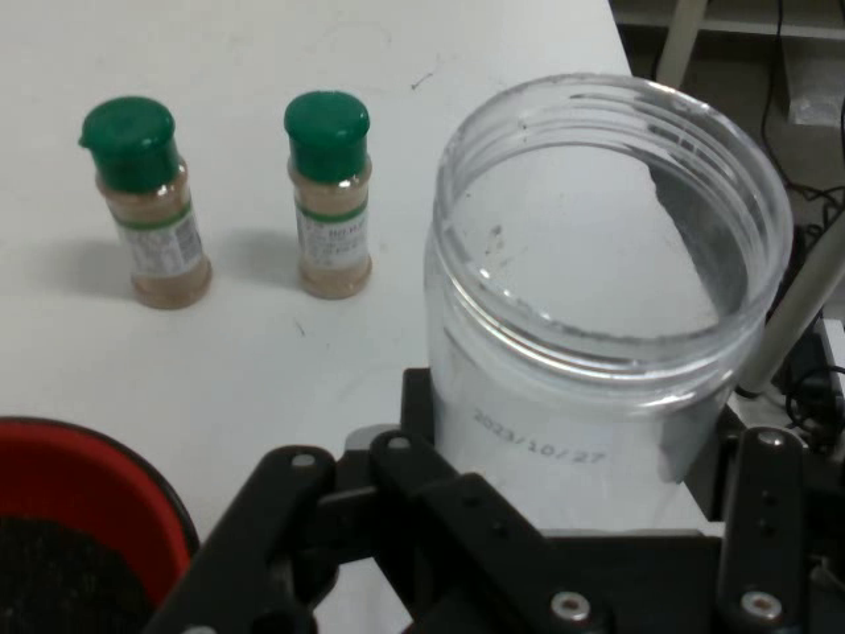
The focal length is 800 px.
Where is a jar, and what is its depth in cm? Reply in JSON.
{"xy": [127, 132], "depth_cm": 32.1}
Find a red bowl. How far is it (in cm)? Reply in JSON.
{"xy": [66, 474], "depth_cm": 28.6}
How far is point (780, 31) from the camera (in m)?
1.156
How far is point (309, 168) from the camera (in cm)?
34.0
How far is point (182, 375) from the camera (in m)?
0.369
